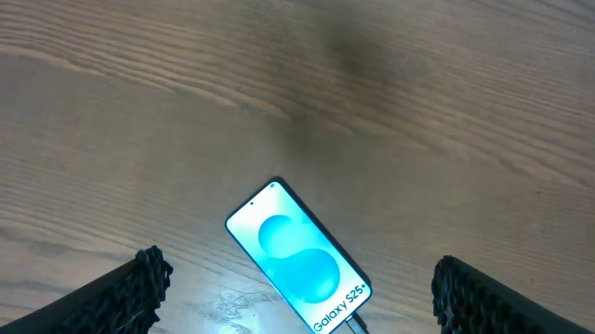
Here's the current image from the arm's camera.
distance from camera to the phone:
31 centimetres
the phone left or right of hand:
right
